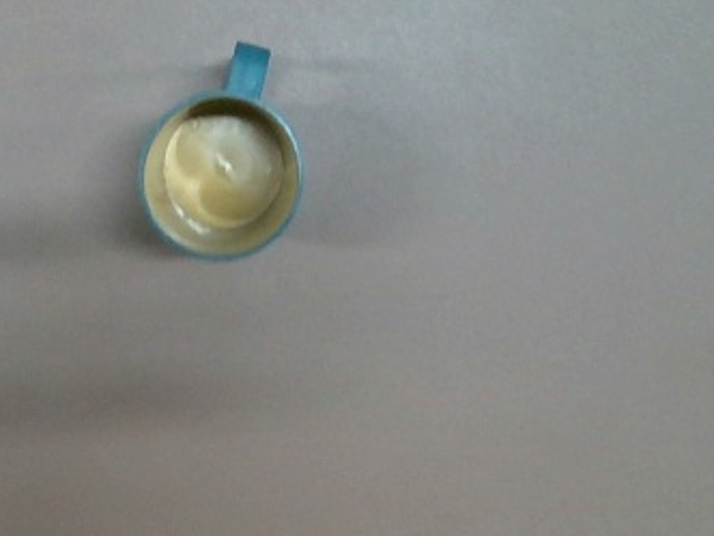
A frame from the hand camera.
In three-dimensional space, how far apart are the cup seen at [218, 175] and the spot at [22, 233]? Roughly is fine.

About 13 centimeters

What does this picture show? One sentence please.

A blue mug with a cream-colored inside sits on a plain grayish surface, seen from above.

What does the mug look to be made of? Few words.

Probably glazed ceramic

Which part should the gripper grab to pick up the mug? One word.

Handle

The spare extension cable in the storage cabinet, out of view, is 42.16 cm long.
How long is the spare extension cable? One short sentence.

The spare extension cable is 42.16 cm long.

